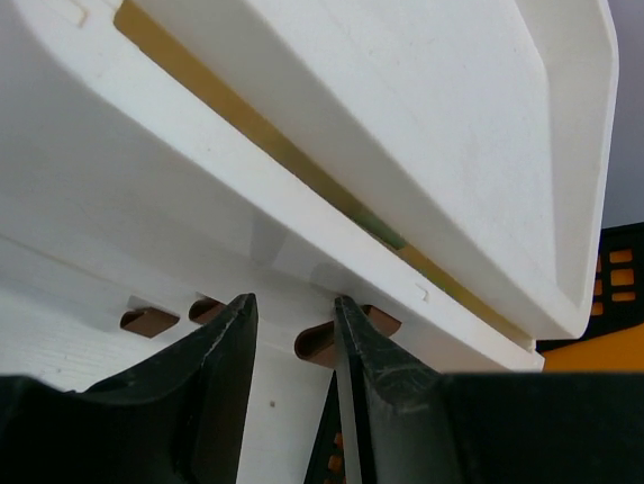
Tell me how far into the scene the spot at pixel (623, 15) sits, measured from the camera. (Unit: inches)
The depth is 10.2 in.

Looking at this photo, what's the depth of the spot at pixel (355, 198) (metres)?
That's 0.138 m.

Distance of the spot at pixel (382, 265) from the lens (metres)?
Depth: 0.134 m.

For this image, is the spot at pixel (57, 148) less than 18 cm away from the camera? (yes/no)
yes

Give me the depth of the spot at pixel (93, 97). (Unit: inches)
3.2 in, roughly.

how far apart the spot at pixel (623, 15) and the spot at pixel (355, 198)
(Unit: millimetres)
I get 235 mm.

